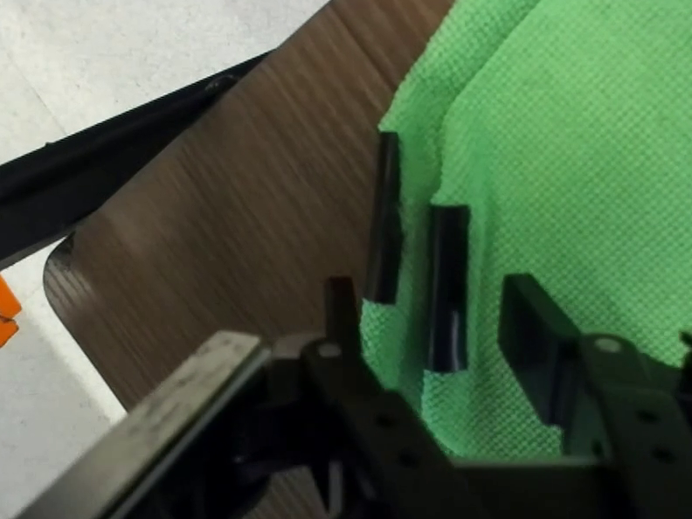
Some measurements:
From the camera, how far is the spot at (x=660, y=152)?
Answer: 16.5cm
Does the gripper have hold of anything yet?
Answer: It doesn't clearly seem to be holding anything; its open jaws are over the edge of the green fabric.
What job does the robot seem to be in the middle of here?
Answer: Handling or folding green fabric
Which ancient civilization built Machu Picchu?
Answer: The Inca
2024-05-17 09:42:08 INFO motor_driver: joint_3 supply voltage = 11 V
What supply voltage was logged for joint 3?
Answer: 11 V
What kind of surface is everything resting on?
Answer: It is resting on a dark brown wood-grain surface with a rounded corner.
